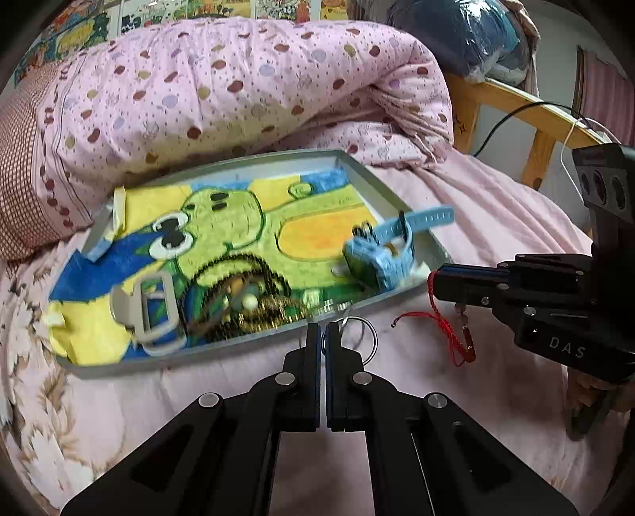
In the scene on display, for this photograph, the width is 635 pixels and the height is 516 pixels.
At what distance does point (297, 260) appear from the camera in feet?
0.721

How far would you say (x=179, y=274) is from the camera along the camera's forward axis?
20.0 cm

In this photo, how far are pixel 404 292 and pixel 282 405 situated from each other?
0.411 feet

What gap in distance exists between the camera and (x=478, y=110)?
0.352 m

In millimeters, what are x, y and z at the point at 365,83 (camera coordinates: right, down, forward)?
(69, -274, 281)

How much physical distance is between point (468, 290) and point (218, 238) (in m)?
0.226

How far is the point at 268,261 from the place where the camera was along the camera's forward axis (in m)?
0.217

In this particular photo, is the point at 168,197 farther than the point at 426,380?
Yes

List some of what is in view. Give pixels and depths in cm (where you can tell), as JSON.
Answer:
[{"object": "metal ring", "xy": [363, 337]}, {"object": "tray", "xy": [397, 198], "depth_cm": 24.8}]

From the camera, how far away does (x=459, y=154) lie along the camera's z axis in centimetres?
38.9

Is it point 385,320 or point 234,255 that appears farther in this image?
point 234,255

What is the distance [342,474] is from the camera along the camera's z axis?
4.02 inches

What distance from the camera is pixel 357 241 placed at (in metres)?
0.178

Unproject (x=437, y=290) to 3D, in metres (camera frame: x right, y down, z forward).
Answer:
(0.075, 0.014, 0.140)

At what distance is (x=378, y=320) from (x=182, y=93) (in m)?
0.318

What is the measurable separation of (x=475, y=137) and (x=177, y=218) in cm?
57.8

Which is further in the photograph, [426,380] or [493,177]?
[493,177]

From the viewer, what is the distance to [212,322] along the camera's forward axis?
0.539ft
